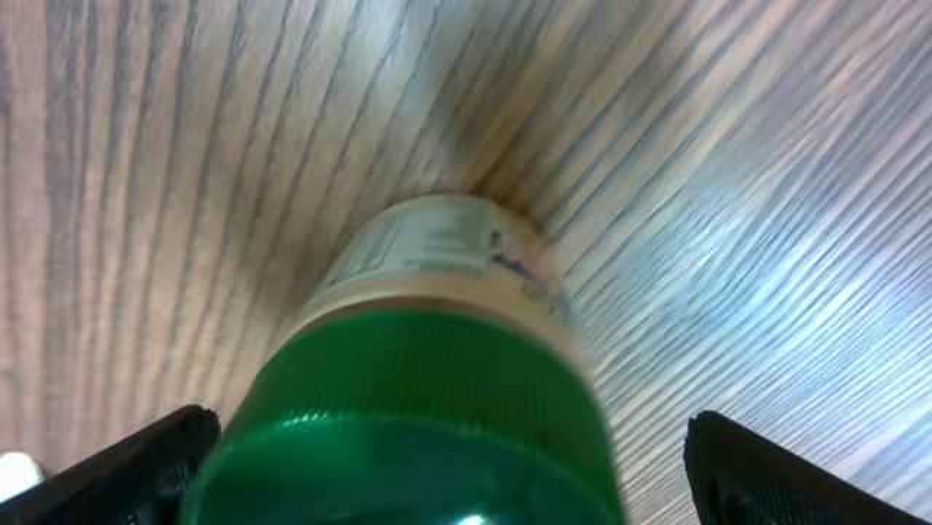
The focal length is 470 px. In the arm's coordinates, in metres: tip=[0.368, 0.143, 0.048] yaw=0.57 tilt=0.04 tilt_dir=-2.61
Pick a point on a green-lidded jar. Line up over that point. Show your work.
Green-lidded jar: pixel (418, 417)
Going straight down, the gripper lands at: (469, 302)
Offset right in the picture ≈ -0.003 m
Offset up in the picture ≈ 0.032 m (measured parallel to the ground, though from here the point appears below the landing spot)
Picture right, in the arm's axes = (cos(yaw), sin(yaw)) = (cos(0.57), sin(0.57)) = (0.842, 0.540)
Picture up, in the arm's axes = (-sin(yaw), cos(yaw)) = (-0.540, 0.842)
Move = offset right × picture right + offset up × picture up = -0.003 × (0.842, 0.540) + 0.032 × (-0.540, 0.842) = (-0.020, 0.025) m
New position = tip + move = (0.368, 0.143) + (-0.020, 0.025) = (0.348, 0.168) m
Distance to move = √((-0.020)² + 0.025²) = 0.032 m
Lined up already (within 0.02 m)? 0.032 ≥ 0.02, so no
